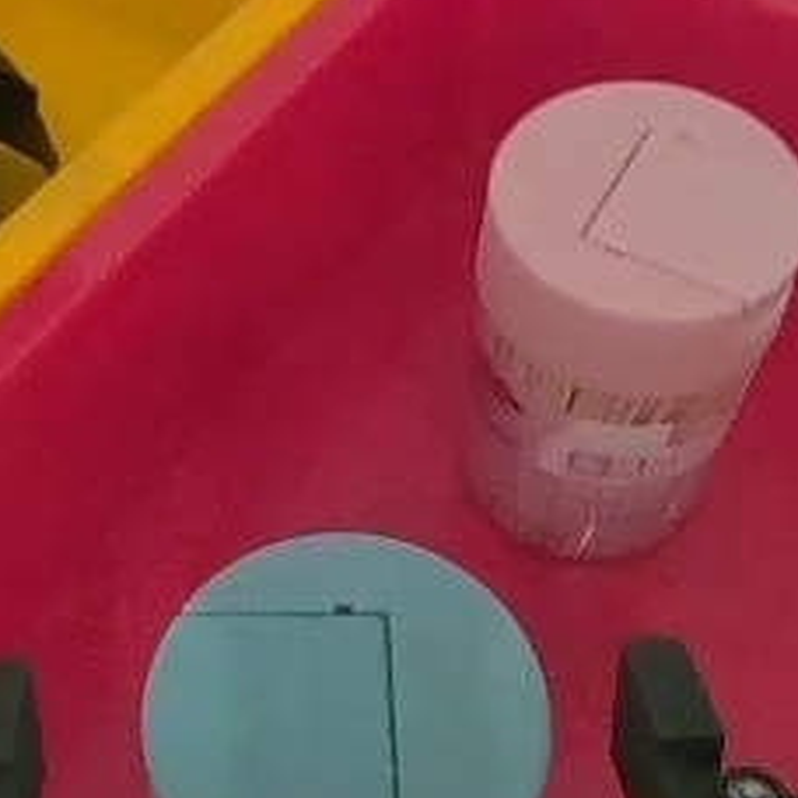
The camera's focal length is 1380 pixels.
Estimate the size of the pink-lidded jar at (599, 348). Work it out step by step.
Actual span ≈ 8.9 cm
Edge pixels: (530, 545), (691, 89)
Apparent span = √((691 - 530)² + (545 - 89)²) = 484 px
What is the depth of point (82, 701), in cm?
25.2
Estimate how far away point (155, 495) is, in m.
0.273
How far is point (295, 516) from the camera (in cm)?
27.2
